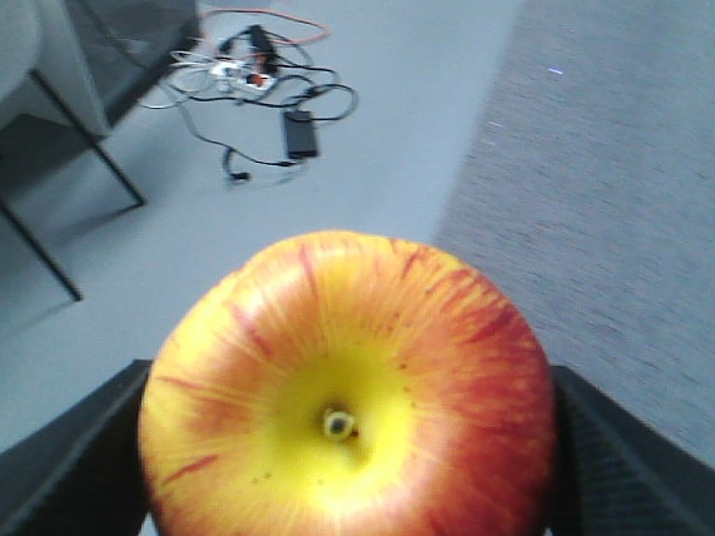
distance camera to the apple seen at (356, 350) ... 9.9 centimeters
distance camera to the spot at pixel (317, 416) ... 9.7 centimeters
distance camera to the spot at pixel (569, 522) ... 9.7 centimeters
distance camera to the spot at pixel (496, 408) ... 9.3 centimeters
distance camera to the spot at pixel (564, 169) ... 61.2 centimeters
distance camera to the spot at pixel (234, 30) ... 242.6 centimeters
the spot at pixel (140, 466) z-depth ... 9.9 centimeters
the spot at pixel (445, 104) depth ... 213.7 centimeters
